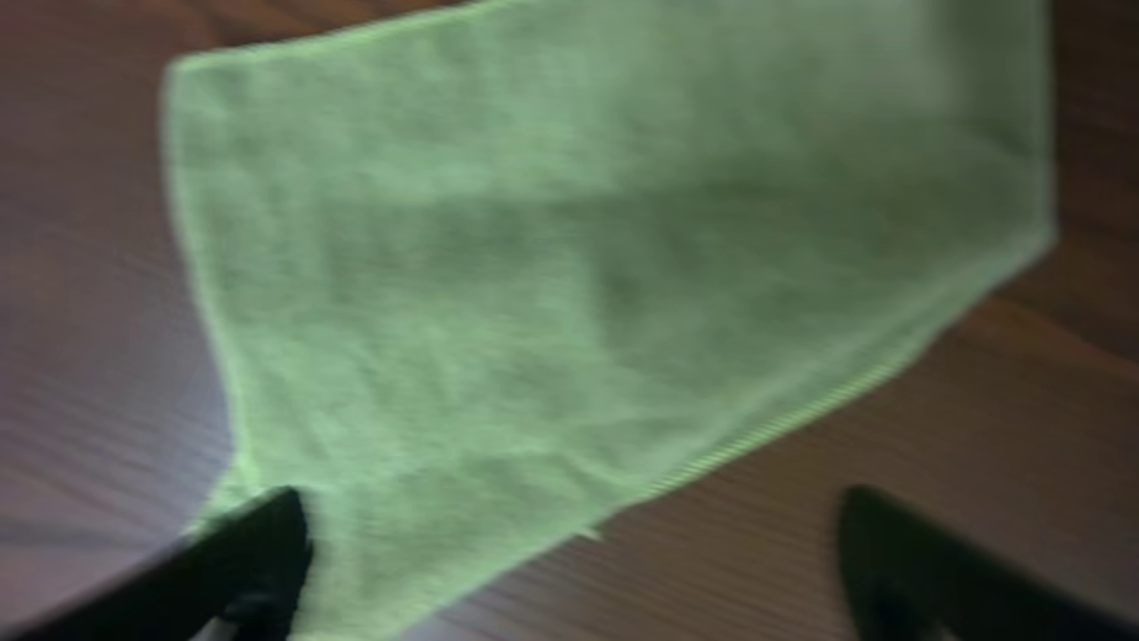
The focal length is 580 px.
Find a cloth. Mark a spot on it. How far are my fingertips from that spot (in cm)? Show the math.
Where the fingertips would meet: pixel (563, 530), depth: about 9.5 cm
Cloth: pixel (588, 228), depth: about 19.7 cm
Forward = object depth - fingertip depth = 19.7 - 9.5 = 10.2 cm
Right of the fingertips: about 0.8 cm
Down from the fingertips: about -6.5 cm
Total distance = sqrt(forward^2 + right^2 + down^2) = sqrt(10.2^2 + 0.8^2 + (-6.5)^2) = 12.1 cm
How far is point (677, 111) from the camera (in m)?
0.190
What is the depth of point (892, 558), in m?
0.076
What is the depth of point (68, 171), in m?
0.201
